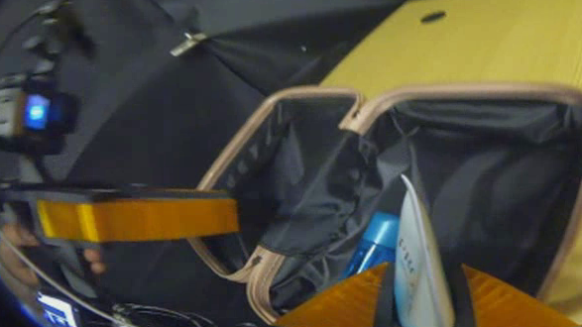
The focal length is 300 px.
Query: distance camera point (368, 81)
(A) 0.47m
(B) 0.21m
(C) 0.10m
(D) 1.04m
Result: (A) 0.47m
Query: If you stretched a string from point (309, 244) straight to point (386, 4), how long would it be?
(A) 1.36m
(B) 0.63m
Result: (B) 0.63m
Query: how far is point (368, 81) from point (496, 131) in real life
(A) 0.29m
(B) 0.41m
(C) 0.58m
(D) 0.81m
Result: (A) 0.29m
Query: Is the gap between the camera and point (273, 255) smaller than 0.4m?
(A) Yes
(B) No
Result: (A) Yes
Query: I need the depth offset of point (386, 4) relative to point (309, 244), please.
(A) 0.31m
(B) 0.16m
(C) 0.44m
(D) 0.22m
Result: (A) 0.31m
